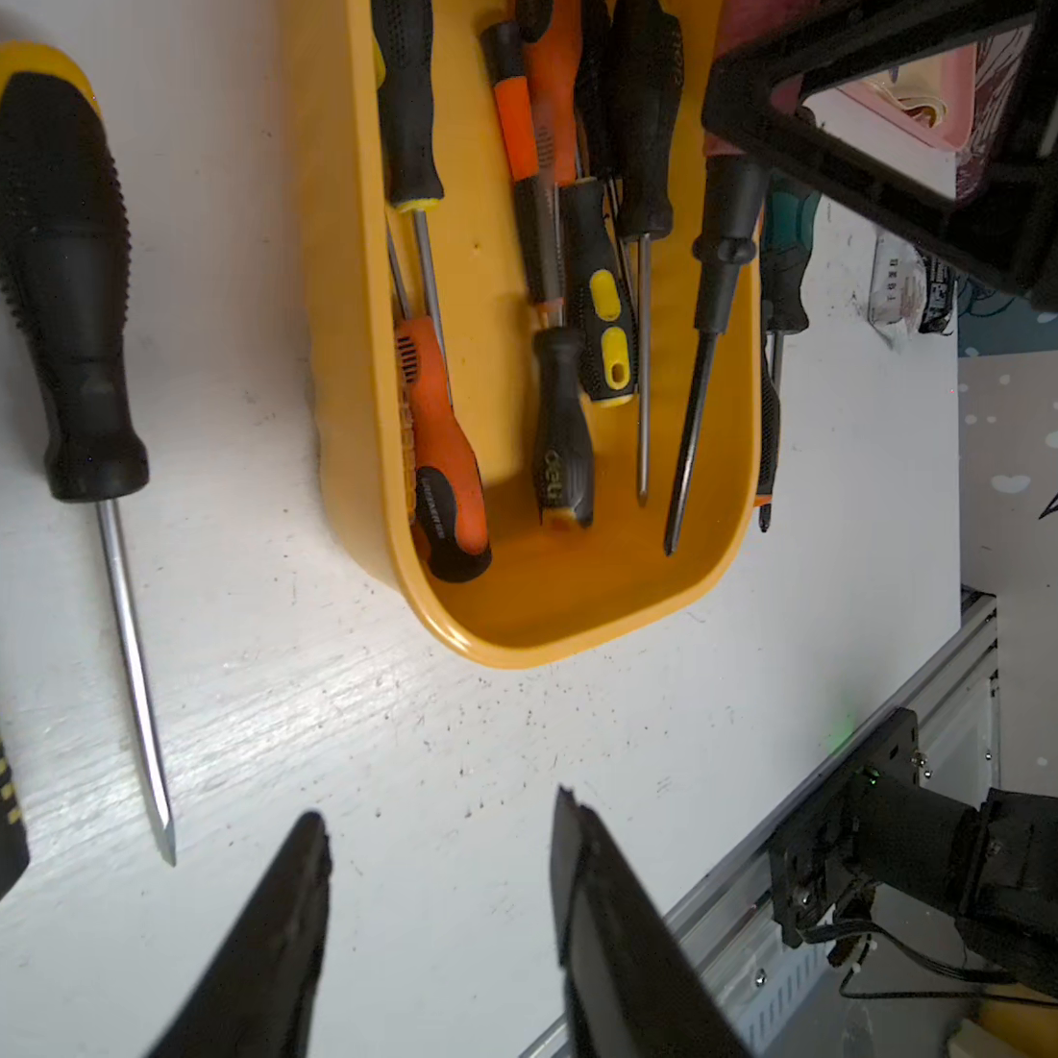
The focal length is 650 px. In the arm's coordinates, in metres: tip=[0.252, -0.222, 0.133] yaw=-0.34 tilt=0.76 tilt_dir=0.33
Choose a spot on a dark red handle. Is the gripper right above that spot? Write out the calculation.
Dark red handle: at (771, 5)
Spot straight below the gripper: (200, 645)
Gap right in the image ≈ 0.092 m
Gap up in the image ≈ 0.147 m
Image right, in the arm's axes = (cos(yaw), sin(yaw)) = (cos(-0.34), sin(-0.34)) = (0.943, -0.333)
Image up, in the arm's axes = (-sin(yaw), cos(yaw)) = (0.333, 0.943)
Move = gap right × image right + gap up × image up = 0.092 × (0.943, -0.333) + 0.147 × (0.333, 0.943) = (0.136, 0.108) m
New position = tip + move = (0.252, -0.222) + (0.136, 0.108) = (0.388, -0.114) m
Length of the move = √(0.136² + 0.108²) = 0.174 m
Lined up (within 0.02 m)? 0.174 ≥ 0.02, so no
